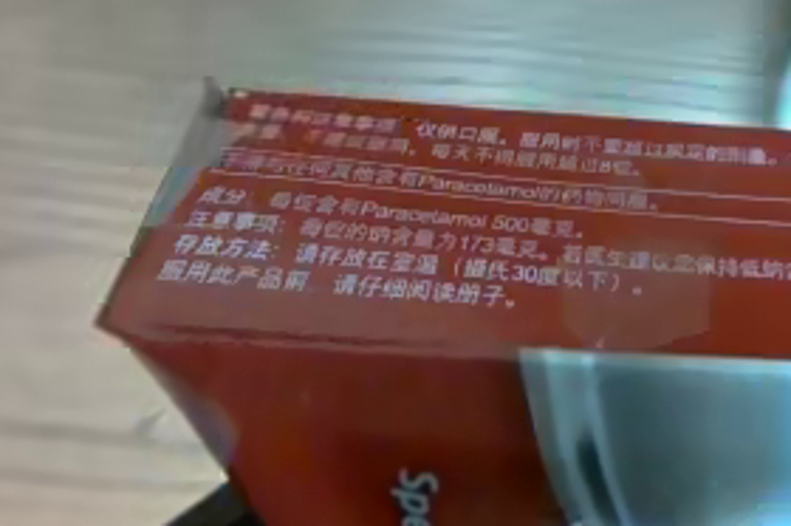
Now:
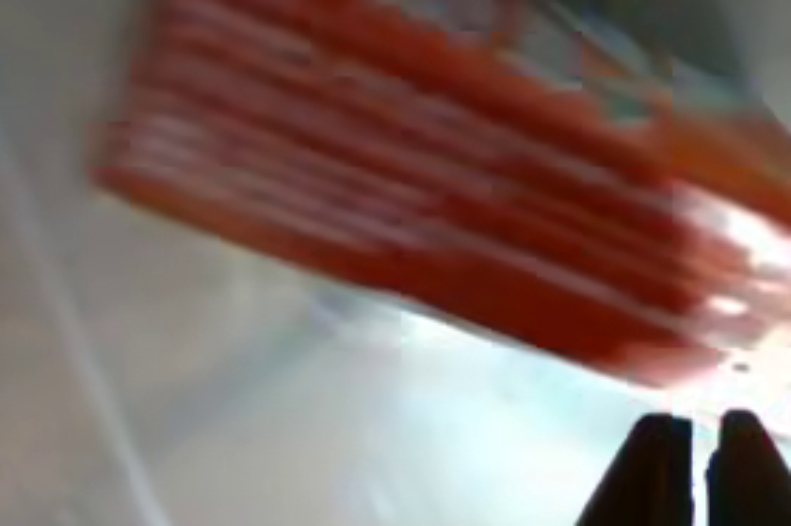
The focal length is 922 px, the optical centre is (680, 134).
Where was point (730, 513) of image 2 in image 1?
on the gripper
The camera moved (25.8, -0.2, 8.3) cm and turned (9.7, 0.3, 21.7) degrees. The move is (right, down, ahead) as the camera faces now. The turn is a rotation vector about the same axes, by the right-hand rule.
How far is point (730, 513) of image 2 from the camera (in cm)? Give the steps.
In image 1: it moves with the camera, so can't triangulate
Depth ~ 7.2 cm
